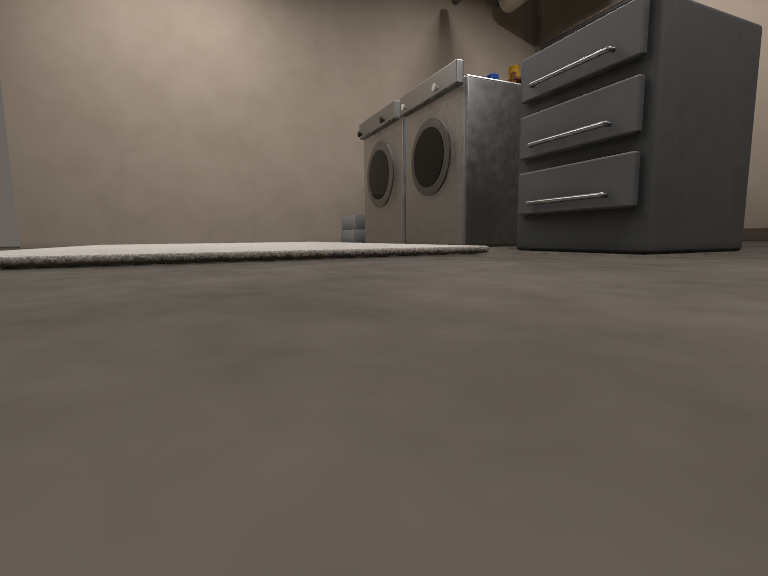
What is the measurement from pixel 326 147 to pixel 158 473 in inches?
176.12

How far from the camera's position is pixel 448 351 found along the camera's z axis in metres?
0.22

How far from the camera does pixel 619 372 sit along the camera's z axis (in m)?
0.18

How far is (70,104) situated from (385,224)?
9.156 ft

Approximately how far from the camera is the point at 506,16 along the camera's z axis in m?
5.01

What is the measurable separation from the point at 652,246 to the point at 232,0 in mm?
4202

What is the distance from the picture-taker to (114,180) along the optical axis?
3.57 metres

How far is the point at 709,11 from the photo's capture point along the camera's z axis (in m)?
1.20

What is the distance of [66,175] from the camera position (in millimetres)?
3433

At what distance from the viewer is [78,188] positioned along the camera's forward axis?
3476 millimetres

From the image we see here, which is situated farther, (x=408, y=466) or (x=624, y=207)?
(x=624, y=207)

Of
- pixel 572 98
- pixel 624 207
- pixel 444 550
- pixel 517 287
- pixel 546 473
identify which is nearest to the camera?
pixel 444 550

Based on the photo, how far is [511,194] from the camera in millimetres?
2292

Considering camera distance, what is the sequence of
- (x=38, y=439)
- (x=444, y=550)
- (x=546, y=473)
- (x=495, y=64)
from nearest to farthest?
(x=444, y=550) < (x=546, y=473) < (x=38, y=439) < (x=495, y=64)

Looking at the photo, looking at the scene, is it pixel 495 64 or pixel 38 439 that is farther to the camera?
pixel 495 64

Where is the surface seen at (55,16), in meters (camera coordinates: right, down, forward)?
(-2.610, -2.157, 3.296)

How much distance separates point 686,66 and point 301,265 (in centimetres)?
122.9

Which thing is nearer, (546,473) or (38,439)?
(546,473)

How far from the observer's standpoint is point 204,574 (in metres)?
0.07

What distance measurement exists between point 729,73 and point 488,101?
107.9 cm

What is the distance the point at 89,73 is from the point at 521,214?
3.77m

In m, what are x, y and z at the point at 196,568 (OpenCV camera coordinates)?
(-0.035, 0.052, 0.077)

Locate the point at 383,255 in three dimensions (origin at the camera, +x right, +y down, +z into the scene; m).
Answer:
(-0.001, -0.096, 1.225)
